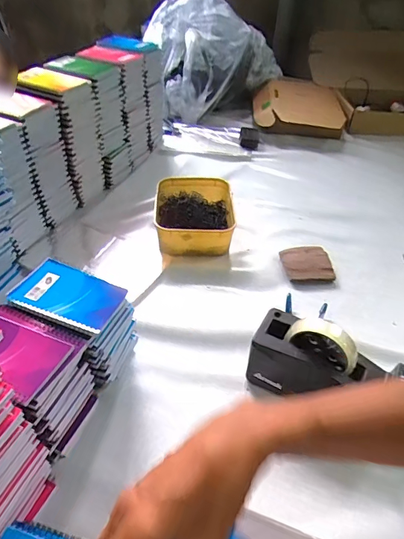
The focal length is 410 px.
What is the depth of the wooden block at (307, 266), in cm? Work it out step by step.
Opposite edges: (281, 264), (332, 264)
Actual size ≈ 9.7 cm
Size in pixels = 332 - 281 = 51 px
Depth = focal length × actual size / size in pixels = 410 × 9.7 / 51 = 78.0 cm
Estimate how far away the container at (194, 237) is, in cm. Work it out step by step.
Opposite edges: (153, 216), (235, 216)
Actual size ≈ 17.2 cm
Size in pixels = 235 - 153 = 82 px
Depth = focal length × actual size / size in pixels = 410 × 17.2 / 82 = 86.0 cm
